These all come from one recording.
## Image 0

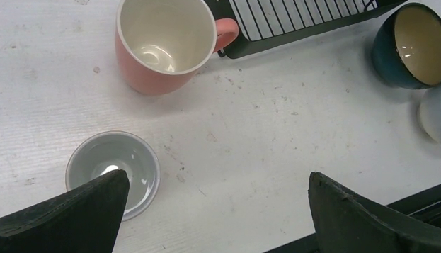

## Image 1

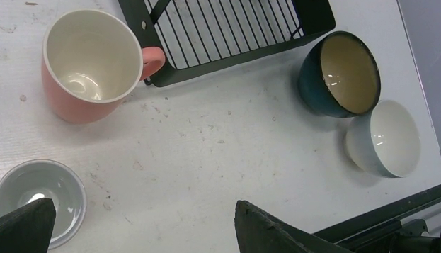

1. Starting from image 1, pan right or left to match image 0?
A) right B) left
B
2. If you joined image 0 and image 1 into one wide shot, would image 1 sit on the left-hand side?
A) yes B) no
B
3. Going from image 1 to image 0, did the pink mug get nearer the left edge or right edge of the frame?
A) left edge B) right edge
B
